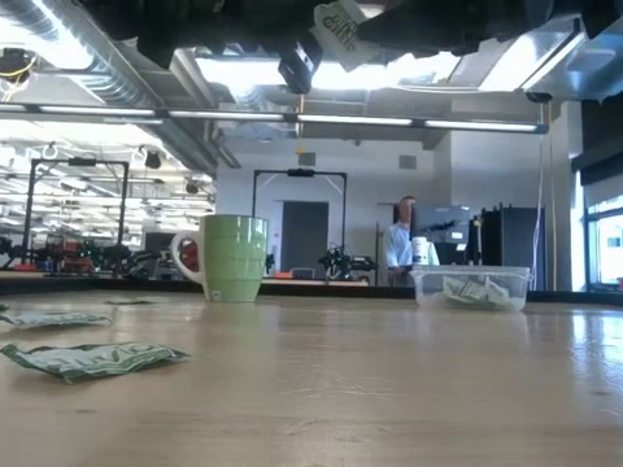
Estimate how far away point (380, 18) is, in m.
0.323
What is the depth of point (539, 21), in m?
0.266
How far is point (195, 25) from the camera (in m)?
0.370
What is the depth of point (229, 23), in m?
0.353
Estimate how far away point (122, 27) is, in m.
0.413
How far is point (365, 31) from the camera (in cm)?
32.7
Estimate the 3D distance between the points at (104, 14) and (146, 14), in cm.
3.7
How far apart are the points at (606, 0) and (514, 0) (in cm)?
14.6
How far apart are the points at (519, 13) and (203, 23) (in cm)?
25.7
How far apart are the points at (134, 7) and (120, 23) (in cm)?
2.2
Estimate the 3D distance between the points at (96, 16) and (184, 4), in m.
0.096
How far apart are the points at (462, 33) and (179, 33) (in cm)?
25.2
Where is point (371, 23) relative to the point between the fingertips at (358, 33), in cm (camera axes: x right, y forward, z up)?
1.0, -0.7, 0.3
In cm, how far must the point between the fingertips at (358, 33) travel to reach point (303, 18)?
4.6
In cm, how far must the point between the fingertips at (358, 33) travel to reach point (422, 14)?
5.0
